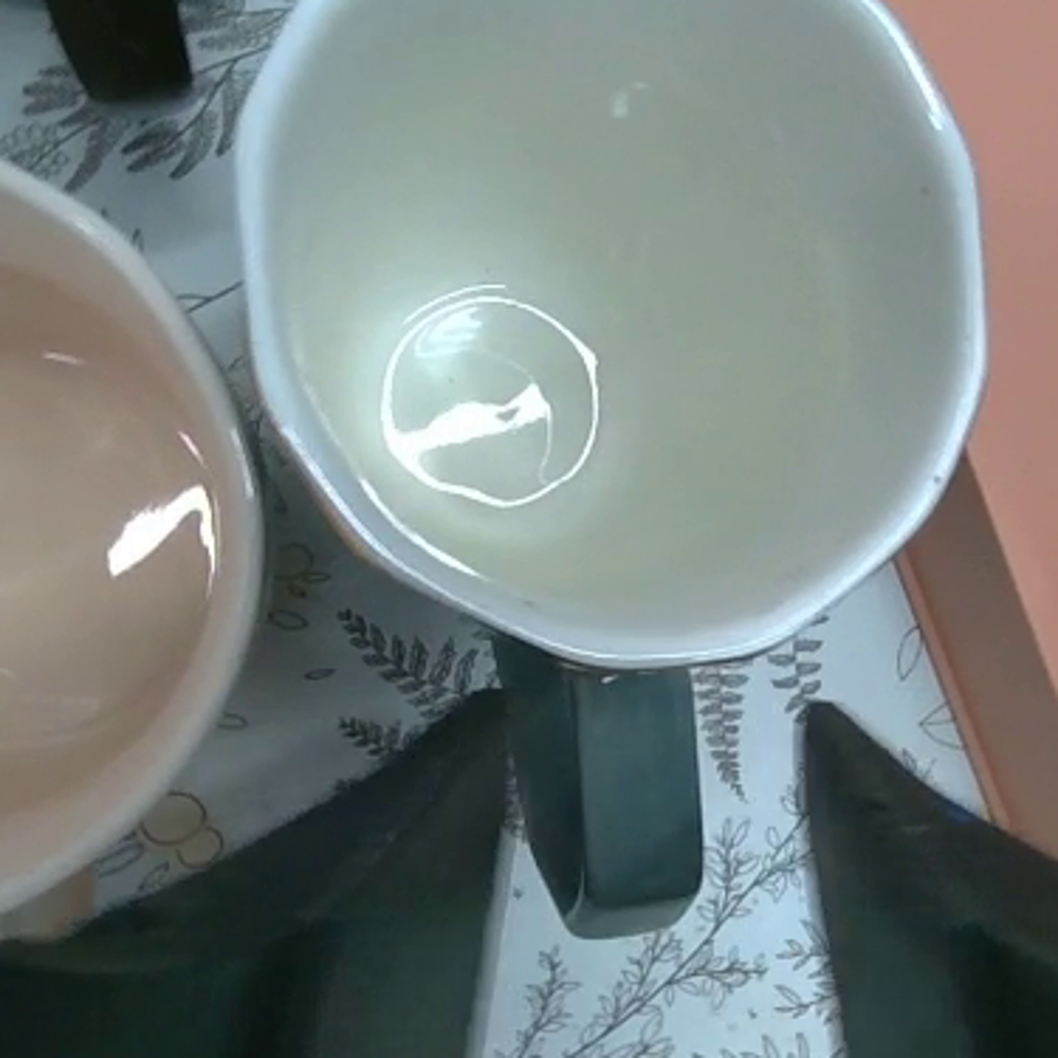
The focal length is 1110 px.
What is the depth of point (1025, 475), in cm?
24.1
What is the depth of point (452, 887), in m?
0.11
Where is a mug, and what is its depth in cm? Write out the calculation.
Pixel: (607, 184)
Edge pixels: (341, 533), (968, 163)
Apparent size = √((968 - 341)² + (533 - 163)²) = 728 px
Actual size ≈ 8.0 cm
Distance = focal length · actual size / apparent size = 1110 · 8.0 / 728 = 12.2 cm
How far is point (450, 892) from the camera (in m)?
0.11
